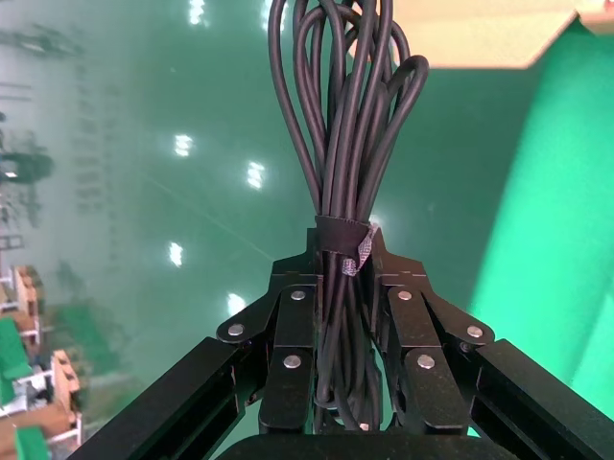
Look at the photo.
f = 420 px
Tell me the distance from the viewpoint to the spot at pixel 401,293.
122 mm
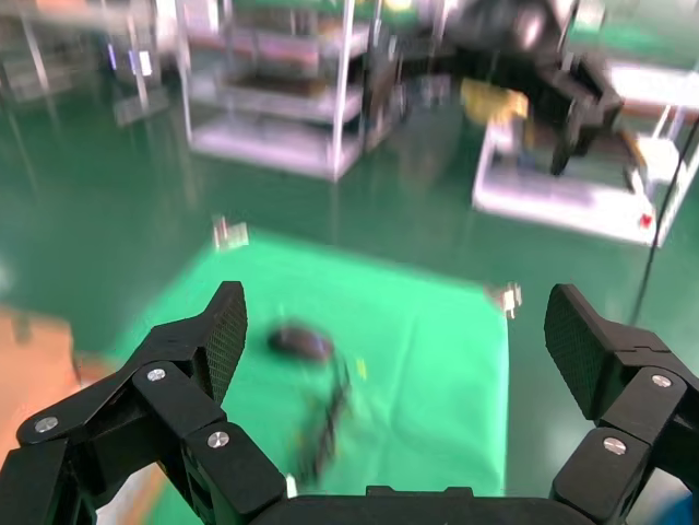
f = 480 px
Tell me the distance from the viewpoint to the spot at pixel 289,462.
549 mm
